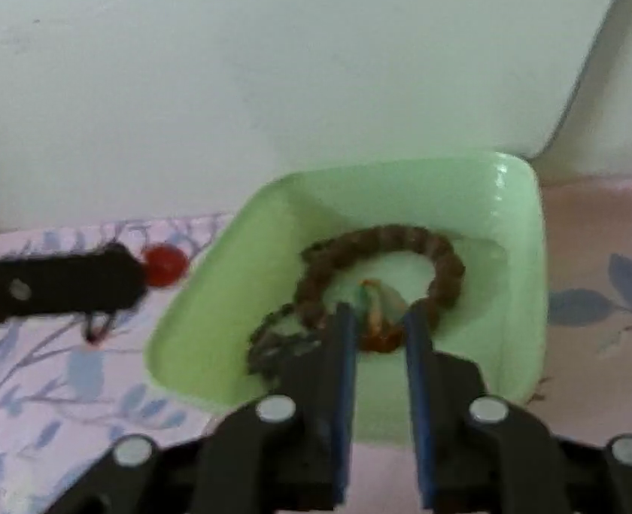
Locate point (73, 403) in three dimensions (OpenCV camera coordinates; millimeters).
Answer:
(-169, 103, 277)

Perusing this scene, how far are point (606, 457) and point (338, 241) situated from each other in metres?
0.240

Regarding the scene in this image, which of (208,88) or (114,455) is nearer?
(114,455)

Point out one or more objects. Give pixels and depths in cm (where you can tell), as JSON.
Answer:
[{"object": "brown bead bracelet", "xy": [385, 241]}, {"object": "light green tray", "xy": [520, 226]}, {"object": "red bead", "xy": [163, 265], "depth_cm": 14.3}]

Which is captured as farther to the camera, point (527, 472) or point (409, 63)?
point (409, 63)

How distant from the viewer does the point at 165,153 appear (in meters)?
0.345

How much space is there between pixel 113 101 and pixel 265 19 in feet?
0.509

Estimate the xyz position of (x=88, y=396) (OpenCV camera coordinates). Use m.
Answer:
(-0.156, 0.097, 0.279)

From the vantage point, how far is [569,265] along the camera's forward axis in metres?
0.225

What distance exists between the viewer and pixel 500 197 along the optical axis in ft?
0.784

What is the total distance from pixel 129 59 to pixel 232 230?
148mm

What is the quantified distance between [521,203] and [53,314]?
0.209m

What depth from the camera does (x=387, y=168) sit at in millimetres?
274

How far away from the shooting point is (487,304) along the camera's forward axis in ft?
0.738

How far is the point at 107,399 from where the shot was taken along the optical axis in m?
0.271

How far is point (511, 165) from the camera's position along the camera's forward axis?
0.229 meters

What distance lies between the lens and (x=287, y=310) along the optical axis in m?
0.273

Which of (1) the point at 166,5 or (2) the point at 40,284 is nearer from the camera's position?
(2) the point at 40,284
